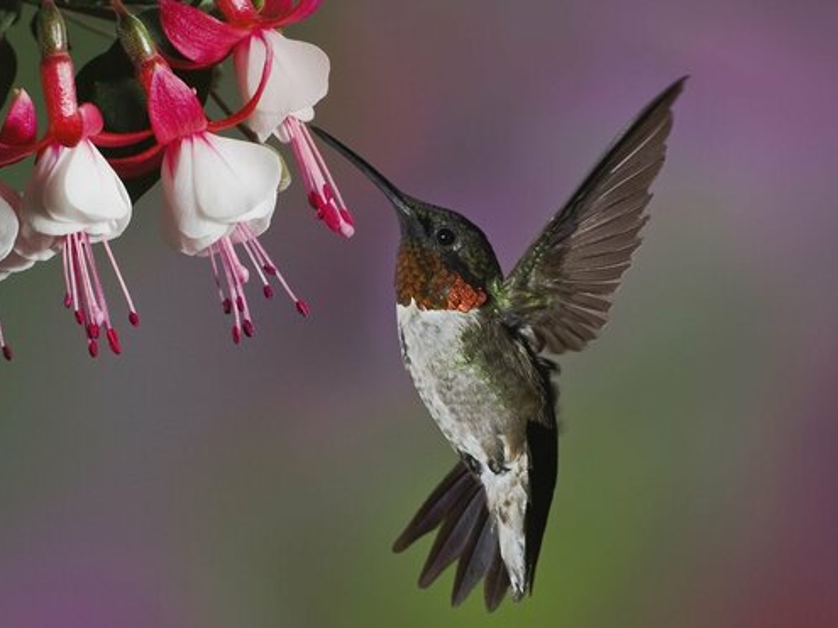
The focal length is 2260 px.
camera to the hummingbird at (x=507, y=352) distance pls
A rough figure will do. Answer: Approximately 15 inches
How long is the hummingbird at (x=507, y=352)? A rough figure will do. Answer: Approximately 4 inches
